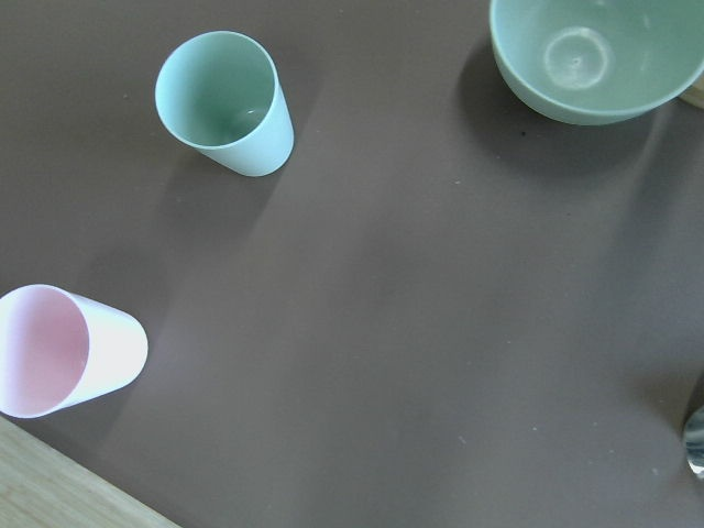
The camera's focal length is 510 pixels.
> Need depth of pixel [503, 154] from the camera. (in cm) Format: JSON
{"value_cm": 36.0}
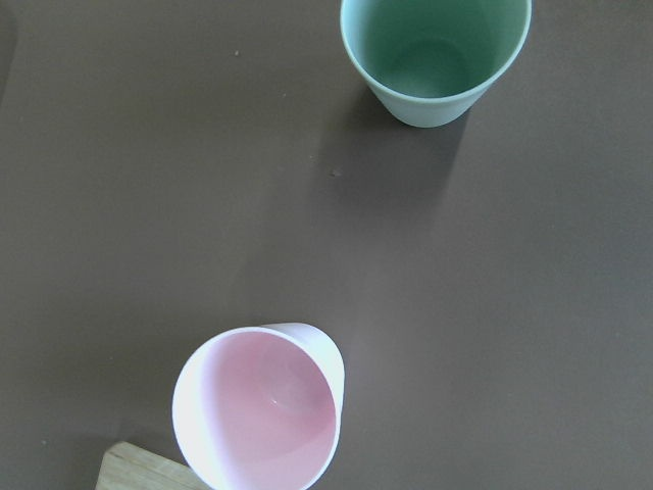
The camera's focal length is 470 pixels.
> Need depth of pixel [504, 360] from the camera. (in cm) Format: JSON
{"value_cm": 26.6}
